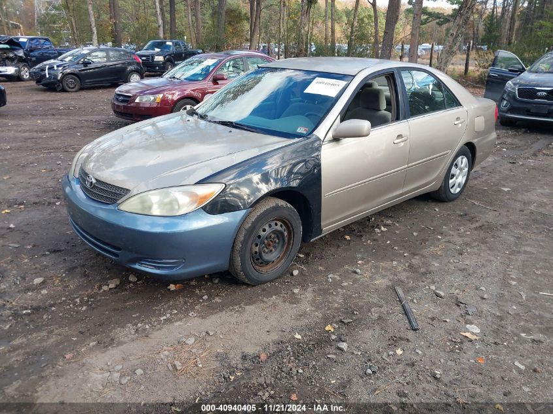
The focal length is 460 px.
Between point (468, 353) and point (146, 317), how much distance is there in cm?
228

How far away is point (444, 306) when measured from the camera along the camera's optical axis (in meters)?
3.66

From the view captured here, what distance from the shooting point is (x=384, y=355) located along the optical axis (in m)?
3.06

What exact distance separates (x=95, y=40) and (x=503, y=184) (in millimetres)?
23877

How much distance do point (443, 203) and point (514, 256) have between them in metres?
1.47

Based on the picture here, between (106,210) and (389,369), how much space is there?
2.24 m

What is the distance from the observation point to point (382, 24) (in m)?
63.9

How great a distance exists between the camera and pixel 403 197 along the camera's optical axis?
497 cm

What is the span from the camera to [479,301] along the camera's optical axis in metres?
3.73

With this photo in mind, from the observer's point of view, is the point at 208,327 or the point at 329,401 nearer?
the point at 329,401

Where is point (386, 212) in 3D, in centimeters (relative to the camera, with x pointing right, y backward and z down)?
(133, -553, 6)

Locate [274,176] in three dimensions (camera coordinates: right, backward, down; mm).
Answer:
(-18, -3588, -236)

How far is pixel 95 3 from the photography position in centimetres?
4602

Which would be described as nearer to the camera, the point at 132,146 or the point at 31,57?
the point at 132,146

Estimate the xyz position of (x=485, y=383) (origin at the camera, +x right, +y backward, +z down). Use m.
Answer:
(1.30, -2.84, 1.10)

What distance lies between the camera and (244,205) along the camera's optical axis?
3.41 metres

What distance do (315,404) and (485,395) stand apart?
41.0 inches

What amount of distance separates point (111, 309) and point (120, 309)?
7 centimetres

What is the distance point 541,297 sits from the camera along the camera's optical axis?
381cm

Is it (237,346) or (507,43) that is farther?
(507,43)

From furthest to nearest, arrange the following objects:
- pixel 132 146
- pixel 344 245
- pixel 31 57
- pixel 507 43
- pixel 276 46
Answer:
1. pixel 276 46
2. pixel 507 43
3. pixel 31 57
4. pixel 344 245
5. pixel 132 146

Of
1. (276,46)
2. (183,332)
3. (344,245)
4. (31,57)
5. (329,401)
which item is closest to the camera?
(329,401)

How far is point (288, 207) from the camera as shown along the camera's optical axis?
376cm
